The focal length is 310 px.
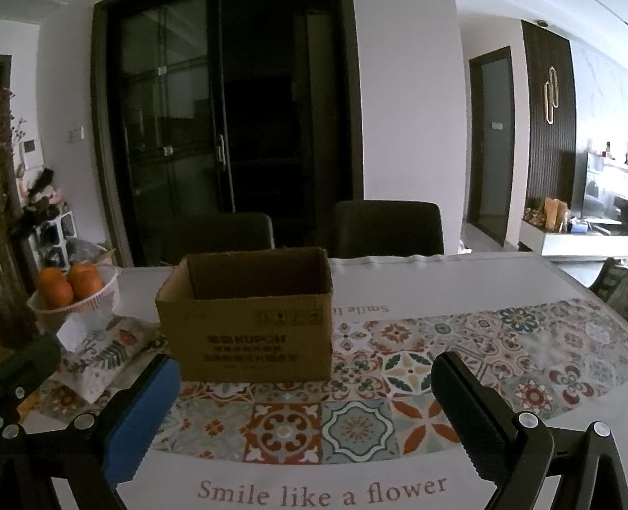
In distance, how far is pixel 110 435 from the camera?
0.189 ft

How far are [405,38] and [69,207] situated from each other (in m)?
2.278

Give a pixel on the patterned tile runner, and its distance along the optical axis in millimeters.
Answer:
(350, 428), 336 millimeters

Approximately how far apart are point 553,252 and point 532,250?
0.211 meters

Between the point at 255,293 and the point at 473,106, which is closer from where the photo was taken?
the point at 255,293

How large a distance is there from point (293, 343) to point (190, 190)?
156.0 centimetres

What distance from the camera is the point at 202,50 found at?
136.4 cm

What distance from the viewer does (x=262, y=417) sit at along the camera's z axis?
358 mm

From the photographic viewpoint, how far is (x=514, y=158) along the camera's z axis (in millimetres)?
2445

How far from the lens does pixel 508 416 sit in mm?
66

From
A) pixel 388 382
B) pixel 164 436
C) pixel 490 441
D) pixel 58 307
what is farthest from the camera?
pixel 58 307

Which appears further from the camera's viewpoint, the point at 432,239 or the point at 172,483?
the point at 432,239

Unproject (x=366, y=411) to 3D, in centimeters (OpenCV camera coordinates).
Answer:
(7.0, 20.4, 36.1)

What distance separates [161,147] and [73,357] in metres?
1.555

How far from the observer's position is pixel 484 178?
323.8cm

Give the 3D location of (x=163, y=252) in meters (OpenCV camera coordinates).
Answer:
(-0.474, -0.011, 0.891)

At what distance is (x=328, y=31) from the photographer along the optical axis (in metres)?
1.427

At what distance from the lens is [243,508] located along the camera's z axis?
9.17 inches

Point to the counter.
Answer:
(623, 428)
